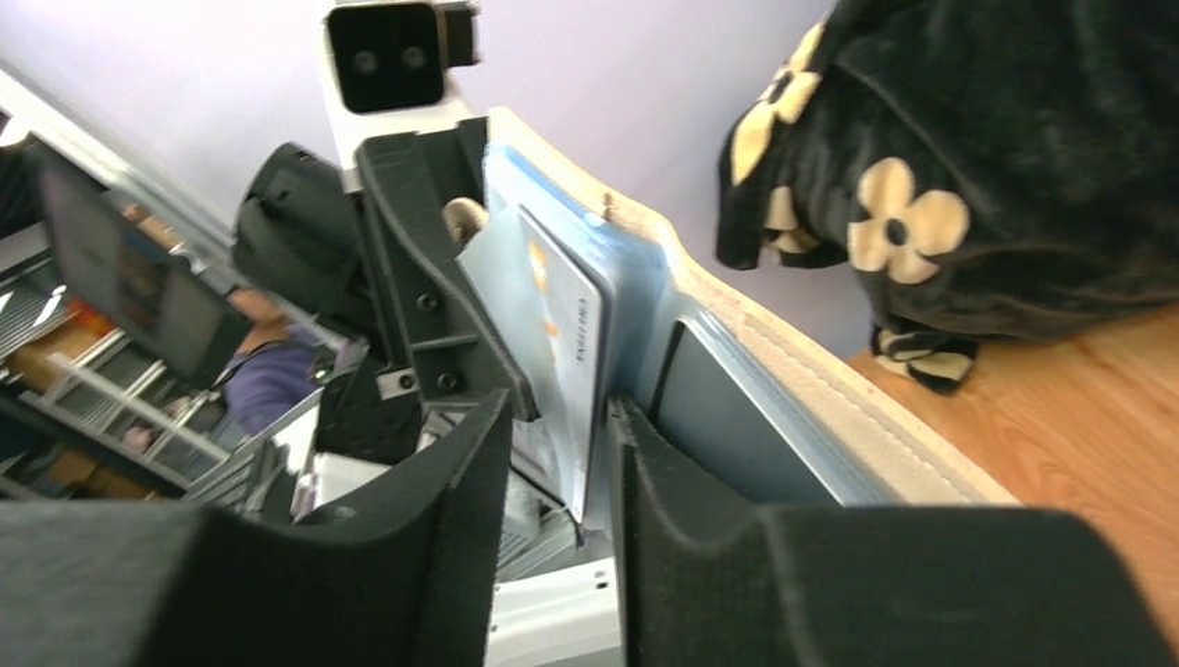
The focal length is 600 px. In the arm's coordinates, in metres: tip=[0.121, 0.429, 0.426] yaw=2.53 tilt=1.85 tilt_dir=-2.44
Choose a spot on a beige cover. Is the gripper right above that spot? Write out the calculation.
Beige cover: at (911, 457)
Spot straight below the gripper: (560, 408)
Gap right in the image ≈ 0.060 m
Gap up in the image ≈ -0.054 m
Image right, in the arm's axes = (cos(yaw), sin(yaw)) = (cos(2.53), sin(2.53)) = (-0.819, 0.574)
Image up, in the arm's axes = (-sin(yaw), cos(yaw)) = (-0.574, -0.819)
Move = gap right × image right + gap up × image up = 0.060 × (-0.819, 0.574) + (-0.054) × (-0.574, -0.819) = (-0.018, 0.079) m
Goal = tip + move = (0.121, 0.429) + (-0.018, 0.079) = (0.103, 0.508) m
Distance to move = √((-0.018)² + 0.079²) = 0.081 m
Lined up (within 0.02 m)? 0.081 ≥ 0.02, so no
